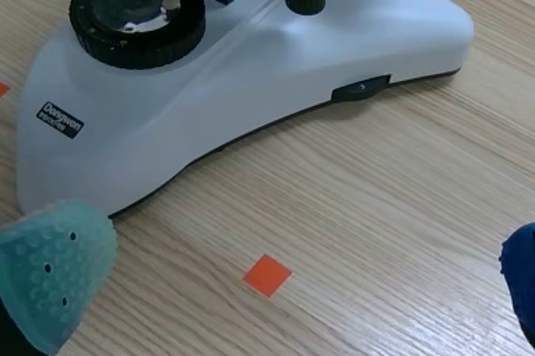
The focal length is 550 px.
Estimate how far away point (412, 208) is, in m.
0.332
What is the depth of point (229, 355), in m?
0.278
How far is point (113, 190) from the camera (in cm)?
27.9
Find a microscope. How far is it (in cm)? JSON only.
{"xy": [235, 14], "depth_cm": 29.0}
